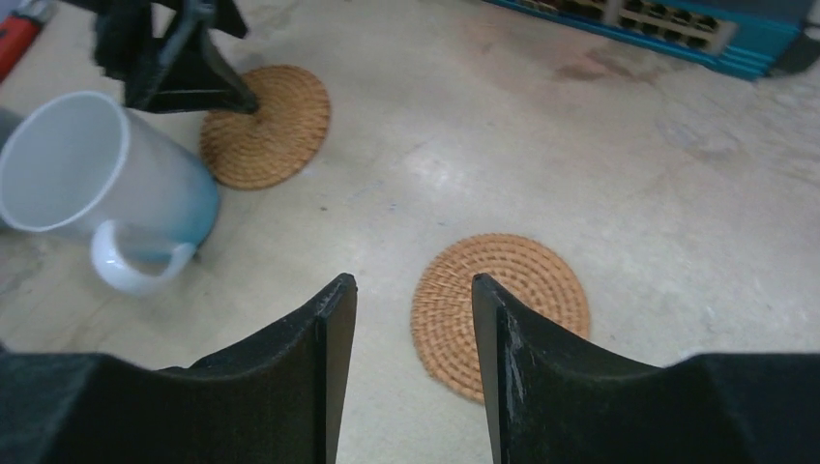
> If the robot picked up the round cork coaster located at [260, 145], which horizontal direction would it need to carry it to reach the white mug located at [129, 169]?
left
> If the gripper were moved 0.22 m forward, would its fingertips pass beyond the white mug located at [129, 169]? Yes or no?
Yes
